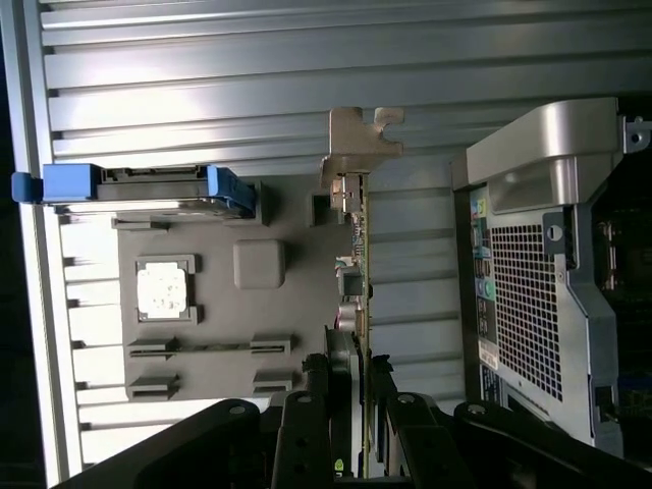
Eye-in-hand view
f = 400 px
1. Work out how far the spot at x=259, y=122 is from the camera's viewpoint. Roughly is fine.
around 38 cm
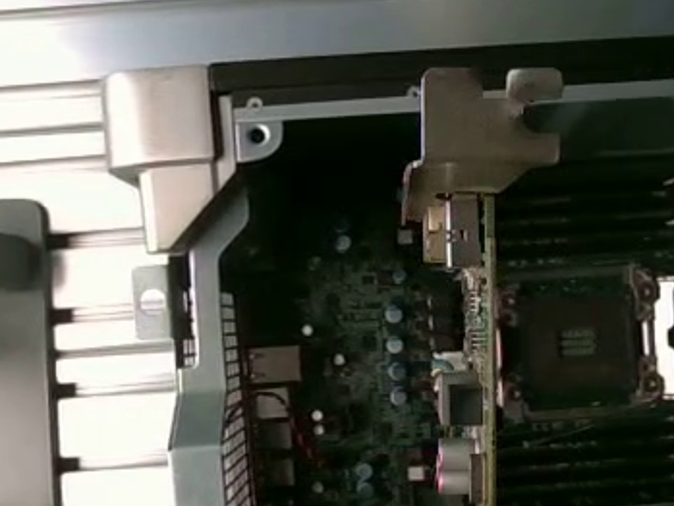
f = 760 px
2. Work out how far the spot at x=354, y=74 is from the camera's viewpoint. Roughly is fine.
around 24 cm
